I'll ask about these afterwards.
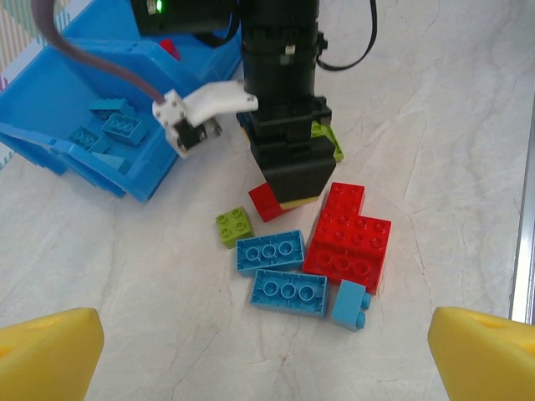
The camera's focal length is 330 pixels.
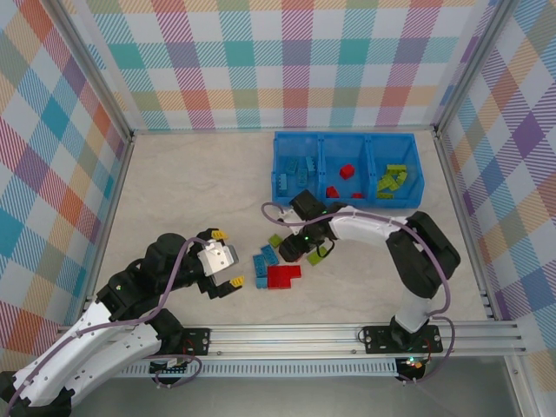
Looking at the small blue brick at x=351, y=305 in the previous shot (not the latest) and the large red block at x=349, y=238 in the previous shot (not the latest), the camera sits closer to the small blue brick.
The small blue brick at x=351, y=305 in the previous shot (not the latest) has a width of 1 inch.
